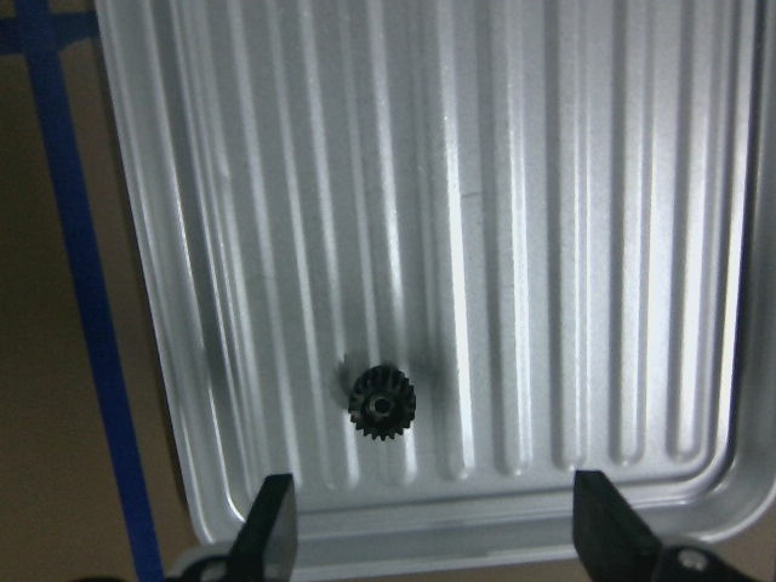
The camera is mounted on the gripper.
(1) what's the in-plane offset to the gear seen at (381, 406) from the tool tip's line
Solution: Correction is 1.5 centimeters to the left and 1.8 centimeters up.
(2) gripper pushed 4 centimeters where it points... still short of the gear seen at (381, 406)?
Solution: no
